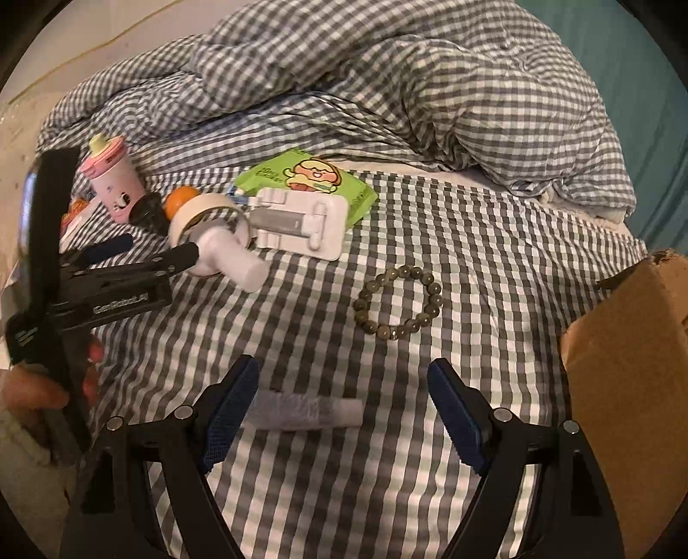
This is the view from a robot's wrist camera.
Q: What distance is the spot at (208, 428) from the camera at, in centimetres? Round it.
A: 7cm.
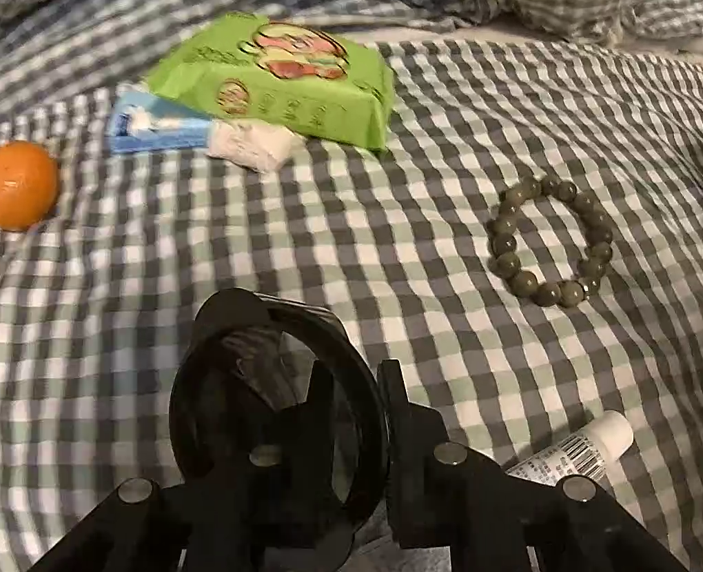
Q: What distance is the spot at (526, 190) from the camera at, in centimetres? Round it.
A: 21cm.
